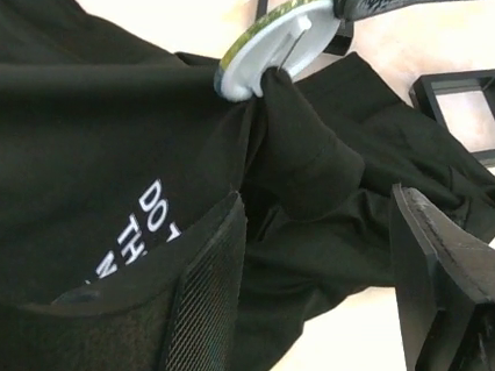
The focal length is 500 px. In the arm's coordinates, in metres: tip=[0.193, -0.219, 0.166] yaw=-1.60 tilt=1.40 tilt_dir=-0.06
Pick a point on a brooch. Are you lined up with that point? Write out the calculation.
Brooch: pixel (270, 49)
Spot straight below the gripper: (266, 302)
Error right in the picture ~ -0.021 m
Error up in the picture ~ 0.032 m
Picture right, in the arm's axes = (cos(yaw), sin(yaw)) = (cos(-1.60), sin(-1.60)) = (-0.029, -1.000)
Picture up, in the arm's axes = (-sin(yaw), cos(yaw)) = (1.000, -0.029)
Move = error right * picture right + error up * picture up = -0.021 * (-0.029, -1.000) + 0.032 * (1.000, -0.029) = (0.033, 0.020) m
Goal = tip + move = (0.193, -0.219) + (0.033, 0.020) = (0.226, -0.199) m
Length of the move = sqrt(0.033**2 + 0.020**2) = 0.039 m
Lined up (within 0.02 m)? 0.039 >= 0.02, so no
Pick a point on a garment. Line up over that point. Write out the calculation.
Garment: pixel (31, 148)
Spot straight below the gripper: (266, 302)
Error right in the picture ~ -0.125 m
Error up in the picture ~ 0.060 m
Picture right, in the arm's axes = (cos(yaw), sin(yaw)) = (cos(-1.60), sin(-1.60)) = (-0.029, -1.000)
Picture up, in the arm's axes = (-sin(yaw), cos(yaw)) = (1.000, -0.029)
Move = error right * picture right + error up * picture up = -0.125 * (-0.029, -1.000) + 0.060 * (1.000, -0.029) = (0.064, 0.123) m
Goal = tip + move = (0.193, -0.219) + (0.064, 0.123) = (0.257, -0.096) m
Length of the move = sqrt(0.064**2 + 0.123**2) = 0.139 m
Already lined up (within 0.02 m)? 0.139 >= 0.02, so no
